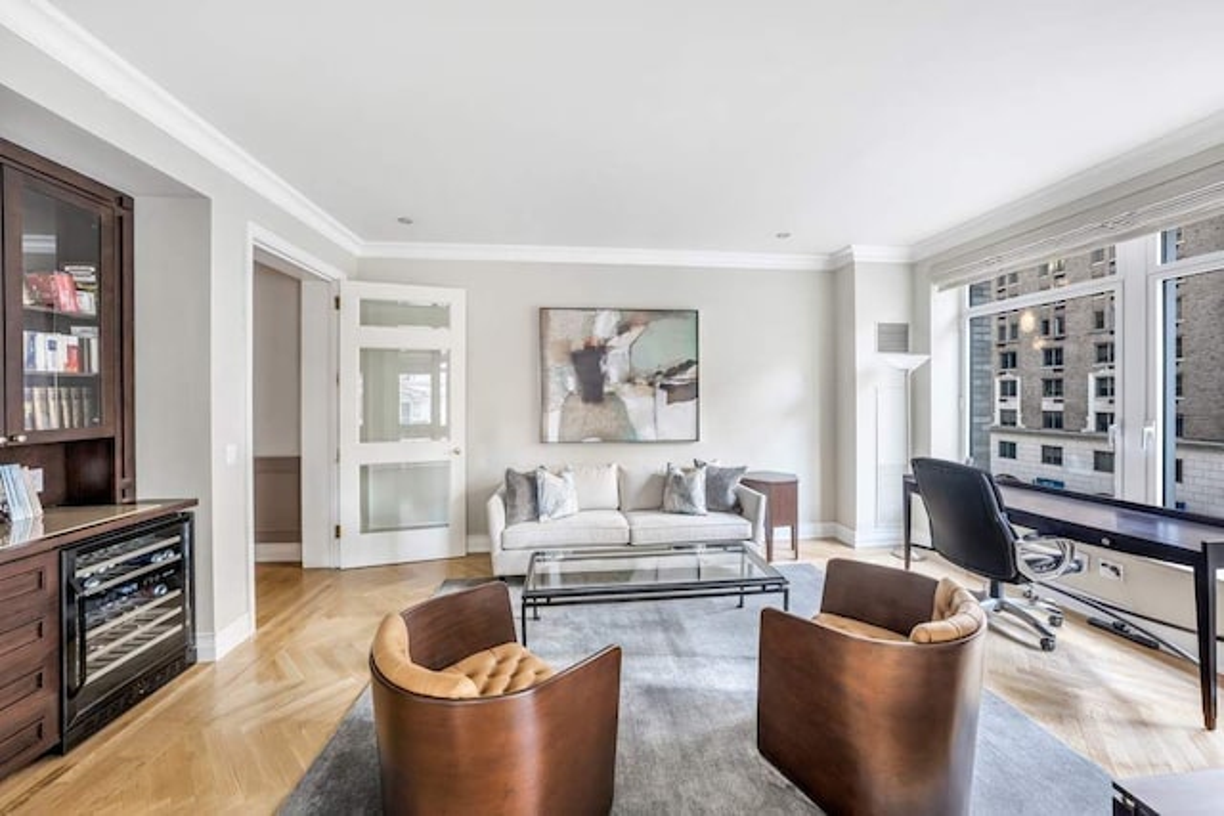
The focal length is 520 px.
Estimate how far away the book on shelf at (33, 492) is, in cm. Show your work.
Endpoints: (33, 468), (34, 518)
True size: about 20.7 cm
Size in pixels = sqrt((34 - 33)^2 + (518 - 468)^2) = 50 px
Depth = focal length * true size / size in pixels = 520 * 20.7 / 50 = 215.3 cm
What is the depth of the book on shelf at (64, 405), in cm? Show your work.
Endpoints: (63, 386), (67, 429)
True size: about 18.5 cm
Size in pixels = sqrt((67 - 63)^2 + (429 - 386)^2) = 43 px
Depth = focal length * true size / size in pixels = 520 * 18.5 / 43 = 223.7 cm
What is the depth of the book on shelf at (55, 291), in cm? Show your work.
Endpoints: (24, 291), (78, 291)
True size: about 22.8 cm
Size in pixels = 78 - 24 = 54 px
Depth = focal length * true size / size in pixels = 520 * 22.8 / 54 = 219.6 cm
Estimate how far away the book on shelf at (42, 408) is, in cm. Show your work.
Endpoints: (43, 386), (45, 429)
True size: about 18.0 cm
Size in pixels = sqrt((45 - 43)^2 + (429 - 386)^2) = 43 px
Depth = focal length * true size / size in pixels = 520 * 18.0 / 43 = 217.7 cm
